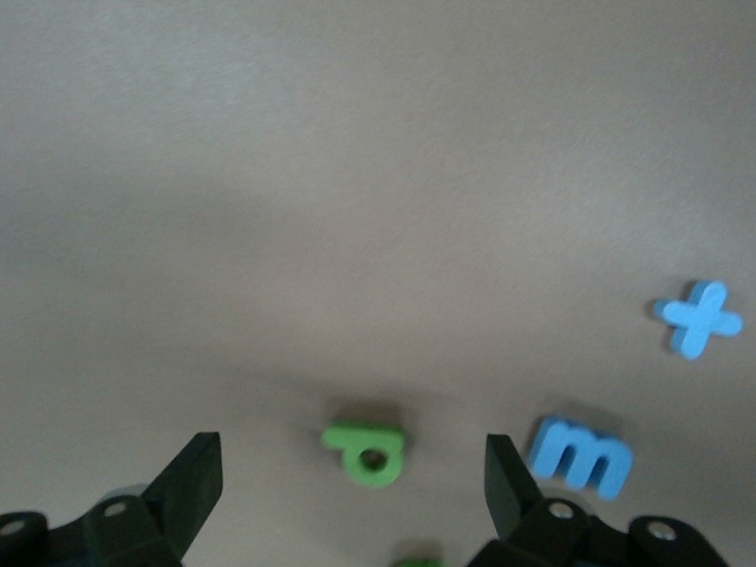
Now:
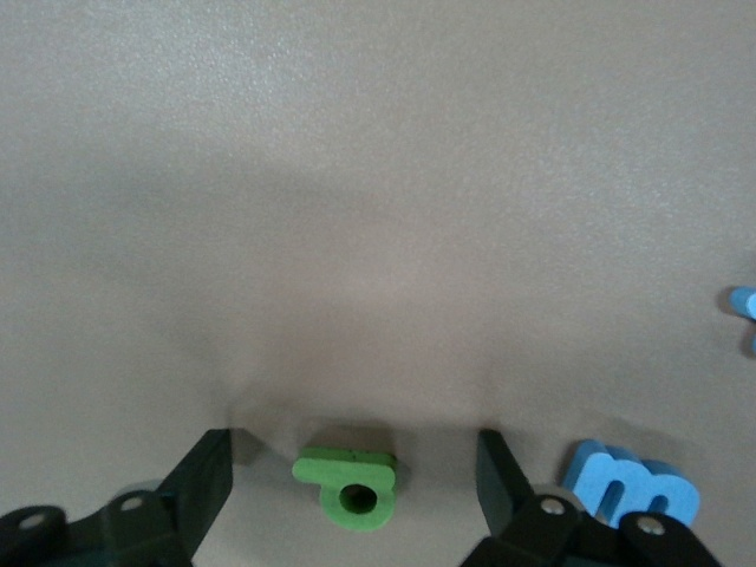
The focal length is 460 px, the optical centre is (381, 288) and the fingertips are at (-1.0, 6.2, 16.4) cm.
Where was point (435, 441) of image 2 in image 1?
[435, 414]
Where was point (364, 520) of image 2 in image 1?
[377, 477]
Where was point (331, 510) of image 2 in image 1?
[351, 470]
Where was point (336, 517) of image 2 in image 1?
[355, 476]
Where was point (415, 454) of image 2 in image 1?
[419, 424]
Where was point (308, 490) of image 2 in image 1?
[334, 454]
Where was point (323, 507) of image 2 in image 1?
[345, 468]
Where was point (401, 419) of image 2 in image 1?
[407, 398]
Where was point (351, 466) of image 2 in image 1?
[368, 435]
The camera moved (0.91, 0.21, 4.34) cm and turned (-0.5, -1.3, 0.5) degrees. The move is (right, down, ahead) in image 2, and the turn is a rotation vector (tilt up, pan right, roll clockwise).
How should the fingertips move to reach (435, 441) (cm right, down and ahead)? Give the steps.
Same point in image 1: (435, 414)
Lens distortion: small
Corrected for the turn = (435, 414) rotated by (0.5, 1.3, -0.5) degrees = (447, 410)
Shift in y = 410 - 441 = -31 px
Pixels from centre = 410 - 288 = 122 px
Depth = (focal length * move down - pixels from centre * move ahead) / shift = (460 * 0.21 - 122 * 4.34) / (-31) = (96.6 - 529.48) / (-31) = -432.88 / (-31) = 14.0 cm
Right of the camera = (x - centre x) * depth / focal length = (435 - 381) * 14.0 / 460 = 1.6 cm
Down from the camera = (y - centre y) * depth / focal length = (441 - 288) * 14.0 / 460 = 4.7 cm
From the fingertips = (right, down, depth) - fingertips = (1.6, 4.7, 14.0) - (-1.0, 6.2, 16.4) = (2.6, -1.5, -2.4) cm
Between the fingers? maybe
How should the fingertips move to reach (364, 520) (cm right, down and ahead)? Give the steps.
Same point in image 1: (377, 477)
Lens distortion: small
Corrected for the turn = (377, 477) rotated by (0.5, 1.3, -0.5) degrees = (389, 472)
Shift in y = 472 - 520 = -48 px
Pixels from centre = 472 - 288 = 184 px
Depth = (focal length * move down - pixels from centre * move ahead) / shift = (460 * 0.21 - 184 * 4.34) / (-48) = (96.6 - 798.56) / (-48) = -701.96 / (-48) = 14.6 cm
Right of the camera = (x - centre x) * depth / focal length = (364 - 381) * 14.6 / 460 = -0.5 cm
Down from the camera = (y - centre y) * depth / focal length = (520 - 288) * 14.6 / 460 = 7.4 cm
From the fingertips = (right, down, depth) - fingertips = (-0.5, 7.4, 14.6) - (-1.0, 6.2, 16.4) = (0.5, 1.2, -1.8) cm
Between the fingers? maybe
